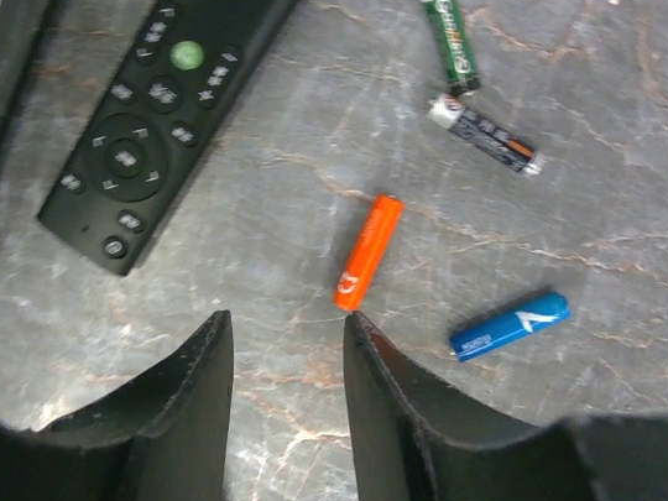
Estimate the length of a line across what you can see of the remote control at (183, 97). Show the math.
Physical size ≈ 3.7 cm
Opposite edges: (124, 61), (221, 121)
Size in the image = sqrt((221 - 124)^2 + (121 - 61)^2) = 114 px
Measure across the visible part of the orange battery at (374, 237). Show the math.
Physical size ≈ 4.3 cm
Opposite edges: (342, 309), (392, 198)
Size in the image = sqrt((392 - 342)^2 + (309 - 198)^2) = 122 px
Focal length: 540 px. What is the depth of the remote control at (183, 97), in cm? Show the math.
Depth = focal length * physical size / size in the image = 540 * 3.7 / 114 = 17.5 cm
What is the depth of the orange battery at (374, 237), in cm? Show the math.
Depth = focal length * physical size / size in the image = 540 * 4.3 / 122 = 19.0 cm
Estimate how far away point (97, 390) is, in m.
0.218
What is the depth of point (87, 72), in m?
0.190
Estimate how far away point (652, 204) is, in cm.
18.5
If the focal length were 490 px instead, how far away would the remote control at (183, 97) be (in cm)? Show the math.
Depth = focal length * physical size / size in the image = 490 * 3.7 / 114 = 15.9 cm
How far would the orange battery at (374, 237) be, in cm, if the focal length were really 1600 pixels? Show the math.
Depth = focal length * physical size / size in the image = 1600 * 4.3 / 122 = 56.4 cm
